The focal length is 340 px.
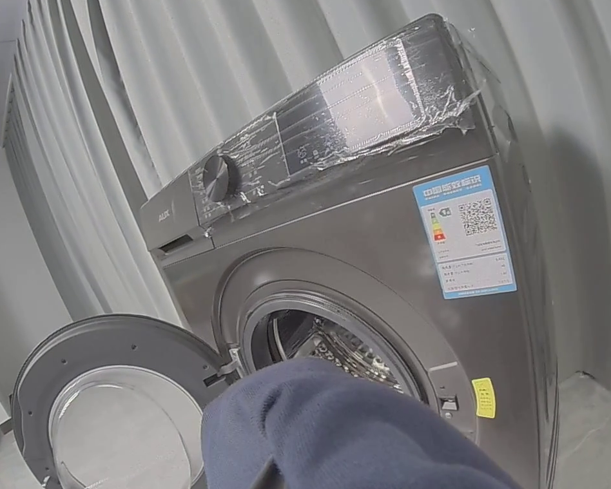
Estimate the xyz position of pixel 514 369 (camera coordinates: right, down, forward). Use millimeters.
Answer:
(201, 117, 275)

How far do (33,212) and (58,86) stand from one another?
249.5 cm

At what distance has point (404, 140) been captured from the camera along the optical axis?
0.265m

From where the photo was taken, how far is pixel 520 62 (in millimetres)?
645

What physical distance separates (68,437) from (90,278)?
2143 mm

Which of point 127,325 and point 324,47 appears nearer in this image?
point 127,325

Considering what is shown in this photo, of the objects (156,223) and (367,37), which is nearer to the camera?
(156,223)

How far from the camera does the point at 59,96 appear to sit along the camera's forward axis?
155.5cm

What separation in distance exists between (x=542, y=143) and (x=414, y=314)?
2.115ft

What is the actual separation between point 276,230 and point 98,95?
1546mm

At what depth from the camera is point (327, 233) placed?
0.355 metres

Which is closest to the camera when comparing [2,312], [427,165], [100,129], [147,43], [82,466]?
[427,165]

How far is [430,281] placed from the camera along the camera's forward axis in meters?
0.303

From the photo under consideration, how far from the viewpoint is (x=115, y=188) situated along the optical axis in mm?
1469

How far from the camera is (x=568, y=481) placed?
50.0cm

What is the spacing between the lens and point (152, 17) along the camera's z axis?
3.755 feet

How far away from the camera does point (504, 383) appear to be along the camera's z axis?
0.285 meters

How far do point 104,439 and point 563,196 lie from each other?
109.9 centimetres

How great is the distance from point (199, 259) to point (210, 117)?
794 millimetres

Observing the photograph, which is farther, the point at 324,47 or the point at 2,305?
the point at 2,305

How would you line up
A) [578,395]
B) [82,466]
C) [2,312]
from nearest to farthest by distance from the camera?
[82,466] → [578,395] → [2,312]

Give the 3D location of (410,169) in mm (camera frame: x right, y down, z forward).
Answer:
(90, -65, 280)

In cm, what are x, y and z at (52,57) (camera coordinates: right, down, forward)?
(-139.9, -107.4, 147.0)
